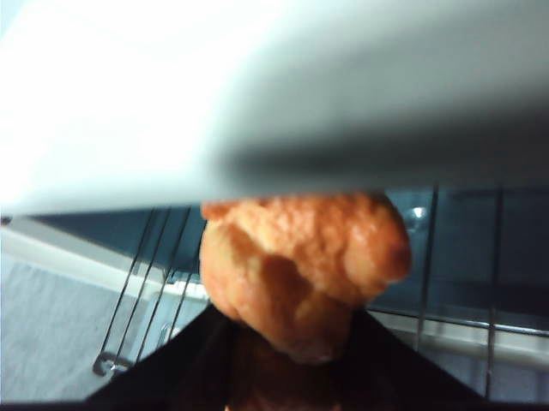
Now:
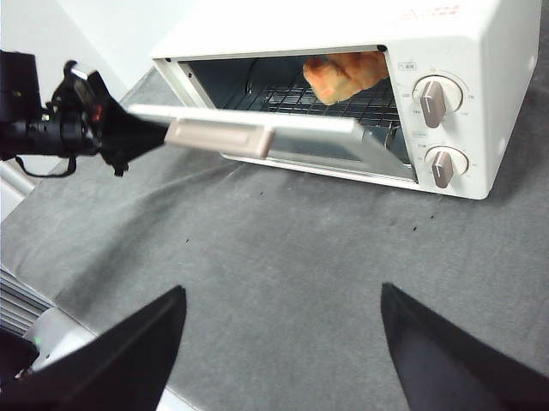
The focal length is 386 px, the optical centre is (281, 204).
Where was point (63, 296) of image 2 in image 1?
out of view
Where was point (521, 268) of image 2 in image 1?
out of view
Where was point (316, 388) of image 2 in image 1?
out of view
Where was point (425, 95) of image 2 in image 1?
out of view
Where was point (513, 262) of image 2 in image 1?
out of view
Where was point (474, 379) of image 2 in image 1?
on the gripper
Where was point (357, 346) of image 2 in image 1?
out of view
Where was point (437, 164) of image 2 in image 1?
out of view
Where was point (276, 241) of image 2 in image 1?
out of view
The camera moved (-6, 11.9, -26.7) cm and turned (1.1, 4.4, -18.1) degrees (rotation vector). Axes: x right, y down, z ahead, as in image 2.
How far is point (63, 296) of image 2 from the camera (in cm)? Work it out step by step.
In image 1: out of view, so can't triangulate
Depth by eye ≈ 56.6 cm
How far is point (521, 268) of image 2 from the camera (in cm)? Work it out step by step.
In image 1: out of view, so can't triangulate
Depth by eye ≈ 34.3 cm
